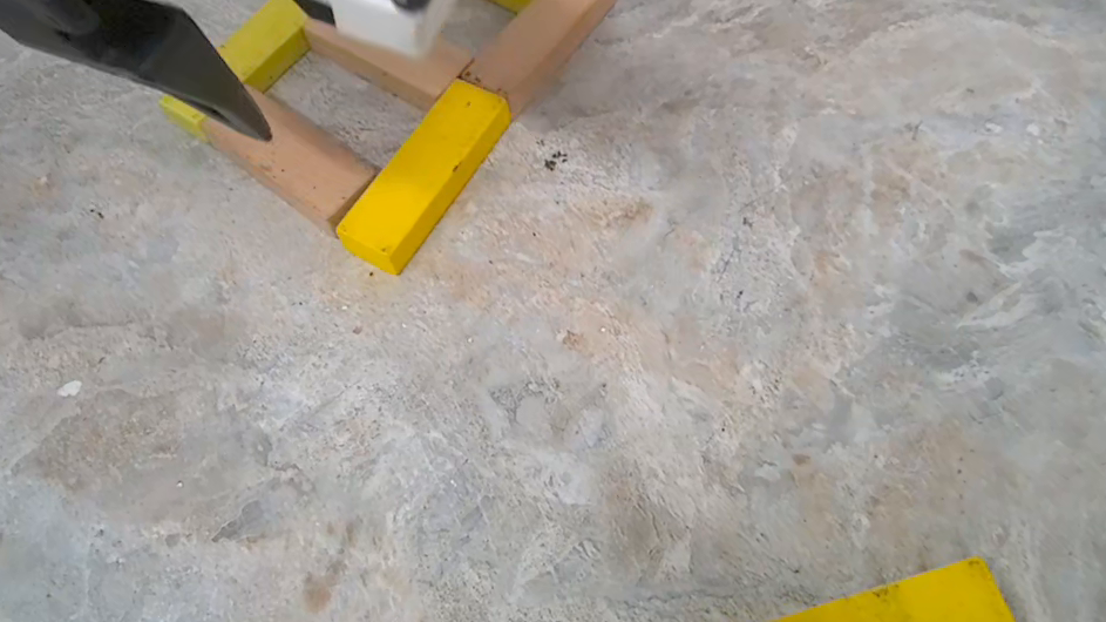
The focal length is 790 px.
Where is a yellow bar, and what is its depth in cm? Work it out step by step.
Pixel: (412, 194)
Edge pixels: (363, 257), (486, 92)
Apparent size = sqrt((486 - 363)^2 + (257 - 92)^2) = 206 px
Physical size ≈ 9.2 cm
Depth = focal length * physical size / apparent size = 790 * 9.2 / 206 = 35.3 cm
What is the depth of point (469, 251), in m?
0.337
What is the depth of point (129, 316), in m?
0.334
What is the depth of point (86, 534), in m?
0.287
